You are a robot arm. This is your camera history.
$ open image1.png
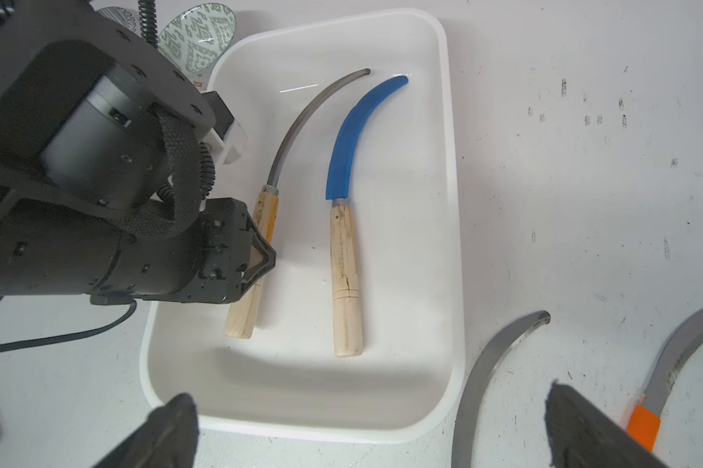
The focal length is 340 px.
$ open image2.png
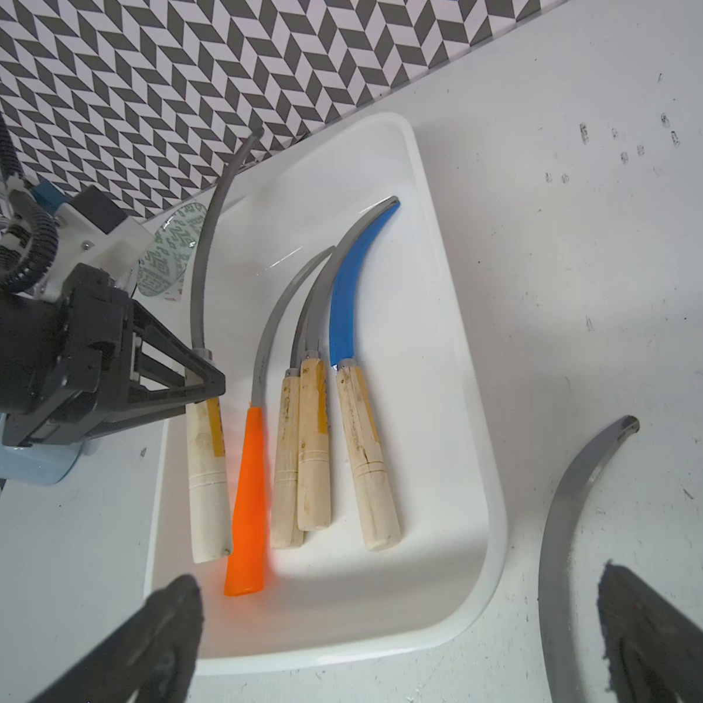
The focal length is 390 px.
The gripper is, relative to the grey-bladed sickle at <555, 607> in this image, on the left.
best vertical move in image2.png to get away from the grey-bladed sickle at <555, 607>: up
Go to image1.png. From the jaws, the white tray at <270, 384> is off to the left as seen in the photo.
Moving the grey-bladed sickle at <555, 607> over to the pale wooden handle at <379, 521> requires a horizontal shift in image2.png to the left.
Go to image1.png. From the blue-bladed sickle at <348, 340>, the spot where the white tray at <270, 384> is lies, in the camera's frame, 2.7 in to the left, 1.5 in down and 0.2 in forward.
